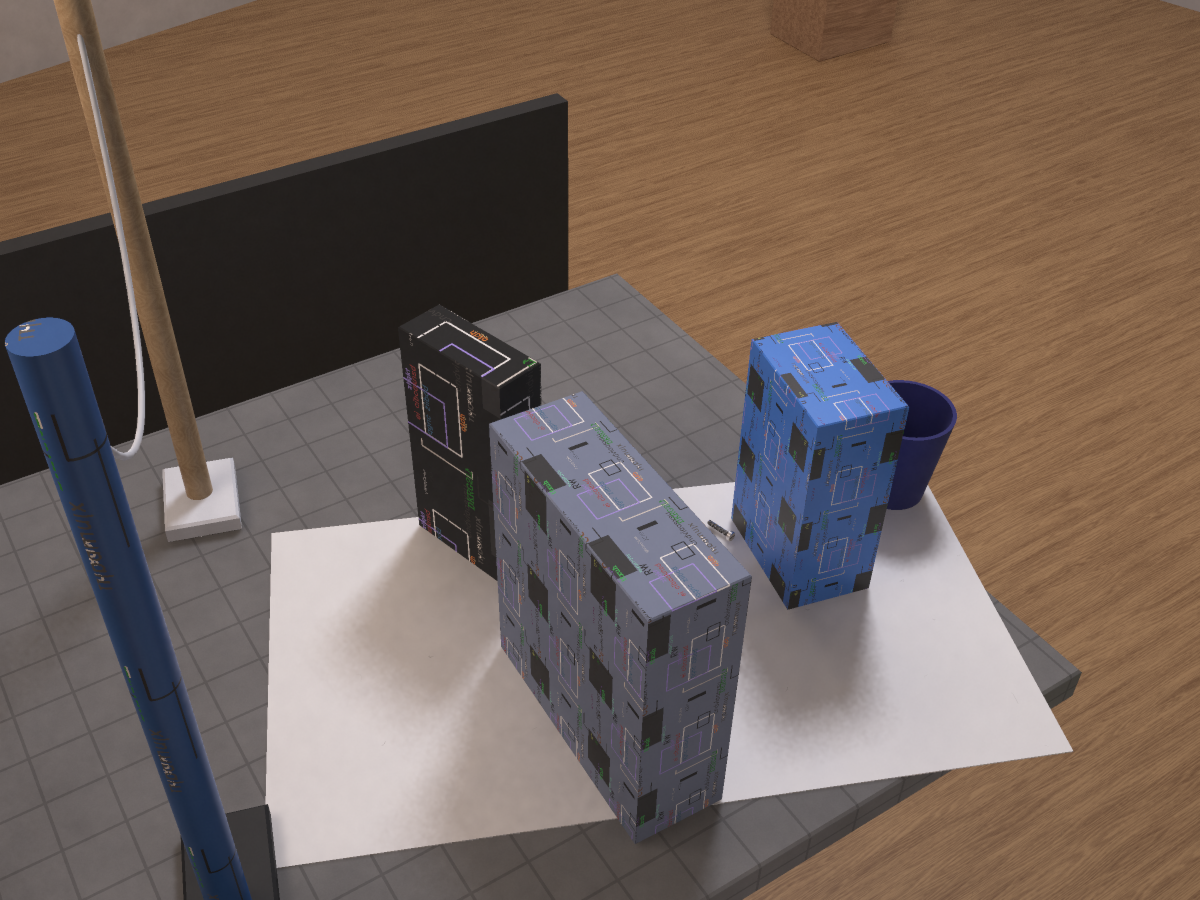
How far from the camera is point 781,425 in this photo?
836mm

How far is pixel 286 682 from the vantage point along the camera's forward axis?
839 mm

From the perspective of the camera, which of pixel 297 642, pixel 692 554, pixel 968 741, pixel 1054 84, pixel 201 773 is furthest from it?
pixel 1054 84

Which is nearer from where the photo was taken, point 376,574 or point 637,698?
point 637,698

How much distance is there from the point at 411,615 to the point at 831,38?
298.9 centimetres

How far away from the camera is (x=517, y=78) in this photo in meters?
3.42

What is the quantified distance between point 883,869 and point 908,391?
920mm

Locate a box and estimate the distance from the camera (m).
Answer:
(455, 422), 0.841 m

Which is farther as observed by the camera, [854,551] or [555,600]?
[854,551]

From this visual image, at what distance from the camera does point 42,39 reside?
11.079 ft

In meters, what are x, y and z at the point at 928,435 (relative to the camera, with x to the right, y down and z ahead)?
(0.250, -0.011, 0.972)

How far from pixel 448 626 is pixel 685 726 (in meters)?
0.23

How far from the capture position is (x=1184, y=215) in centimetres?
292.9

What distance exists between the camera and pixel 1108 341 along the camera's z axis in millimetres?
2552

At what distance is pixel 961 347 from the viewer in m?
2.53

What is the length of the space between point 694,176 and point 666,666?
250.1 centimetres

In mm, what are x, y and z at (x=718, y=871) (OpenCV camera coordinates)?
(69, 244, 741)

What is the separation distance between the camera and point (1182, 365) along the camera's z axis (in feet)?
8.19
